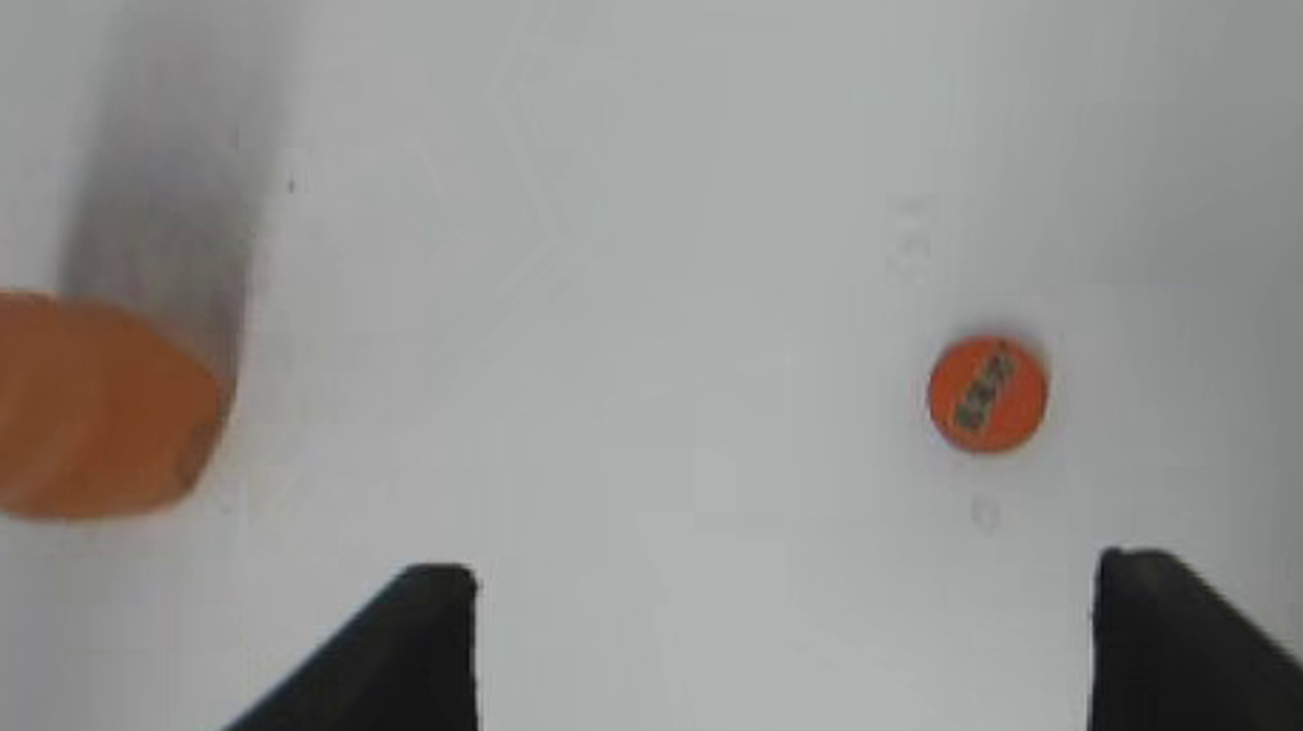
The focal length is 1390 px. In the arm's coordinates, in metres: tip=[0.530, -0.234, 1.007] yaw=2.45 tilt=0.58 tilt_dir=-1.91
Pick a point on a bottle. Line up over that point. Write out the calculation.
Bottle: at (32, 405)
Where the gripper would land: (976, 573)
Error right in the picture ≈ -0.211 m
Error up in the picture ≈ 0.041 m
Picture right, in the arm's axes = (cos(yaw), sin(yaw)) = (cos(2.45), sin(2.45)) = (-0.770, 0.638)
Picture up, in the arm's axes = (-sin(yaw), cos(yaw)) = (-0.638, -0.770)
Move = error right × picture right + error up × picture up = -0.211 × (-0.770, 0.638) + 0.041 × (-0.638, -0.770) = (0.136, -0.166) m
Goal = tip + move = (0.530, -0.234) + (0.136, -0.166) = (0.666, -0.400) m
Distance to move = √(0.136² + (-0.166)²) = 0.215 m
Already lined up (within 0.02 m)? 0.215 ≥ 0.02, so no
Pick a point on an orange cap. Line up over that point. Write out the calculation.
Orange cap: at (985, 393)
Where the gripper would land: (976, 573)
Error right in the picture ≈ 0.003 m
Error up in the picture ≈ 0.045 m
Picture right, in the arm's axes = (cos(yaw), sin(yaw)) = (cos(2.45), sin(2.45)) = (-0.770, 0.638)
Picture up, in the arm's axes = (-sin(yaw), cos(yaw)) = (-0.638, -0.770)
Move = error right × picture right + error up × picture up = 0.003 × (-0.770, 0.638) + 0.045 × (-0.638, -0.770) = (-0.031, -0.033) m
Goal = tip + move = (0.530, -0.234) + (-0.031, -0.033) = (0.499, -0.267) m
Distance to move = √((-0.031)² + (-0.033)²) = 0.045 m
Already lined up (within 0.02 m)? 0.045 ≥ 0.02, so no
